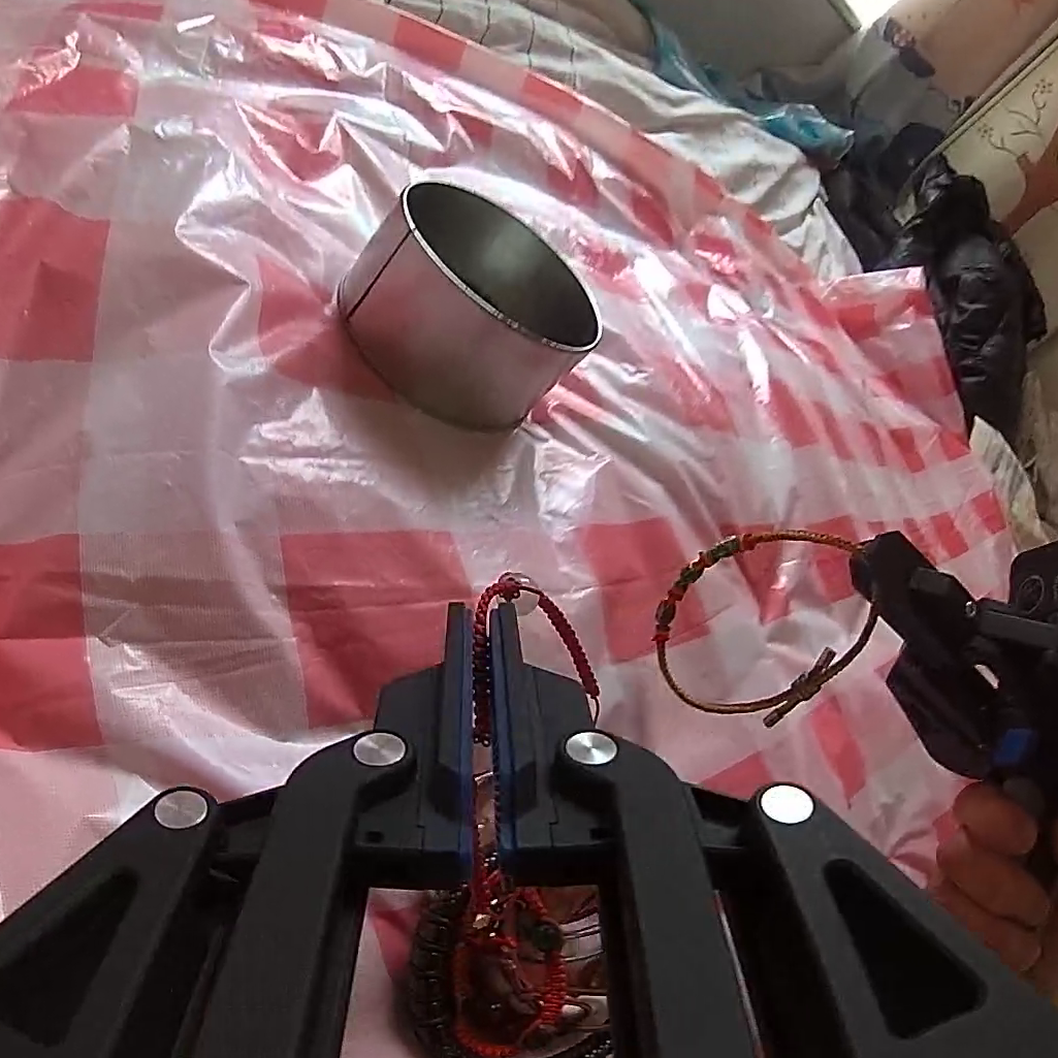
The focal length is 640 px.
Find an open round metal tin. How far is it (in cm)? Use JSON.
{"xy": [465, 318], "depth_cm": 21.2}
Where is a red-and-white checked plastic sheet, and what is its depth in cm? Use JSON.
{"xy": [10, 287], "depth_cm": 14.7}
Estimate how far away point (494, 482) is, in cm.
23.3
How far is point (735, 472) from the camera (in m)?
0.326
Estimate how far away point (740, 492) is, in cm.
32.0
